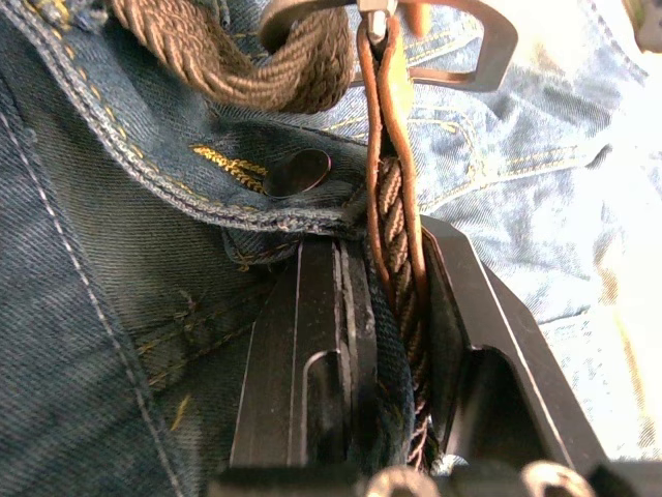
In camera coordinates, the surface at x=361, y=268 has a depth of 73 millimeters.
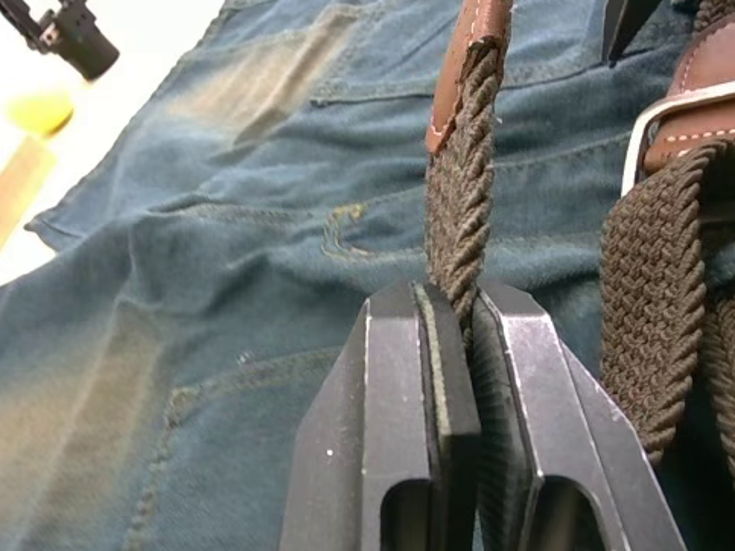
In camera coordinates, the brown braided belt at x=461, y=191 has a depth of 94 millimeters.
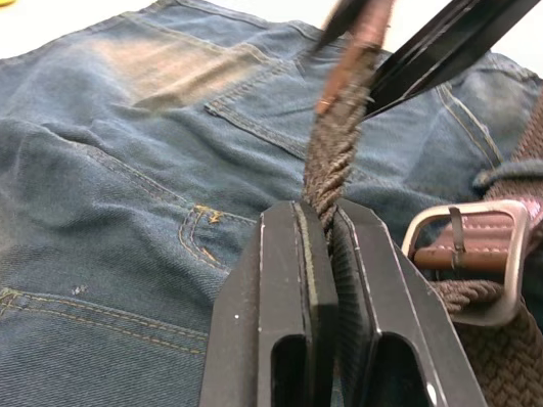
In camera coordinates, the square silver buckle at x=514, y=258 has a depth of 132 millimeters.
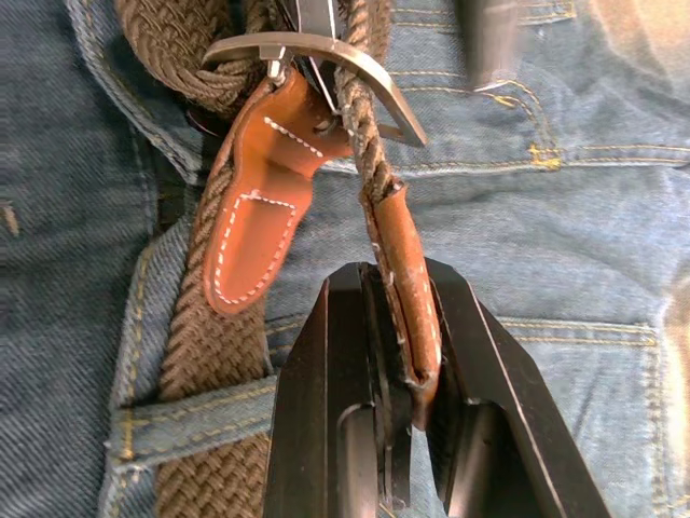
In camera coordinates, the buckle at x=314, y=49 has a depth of 82 millimeters.
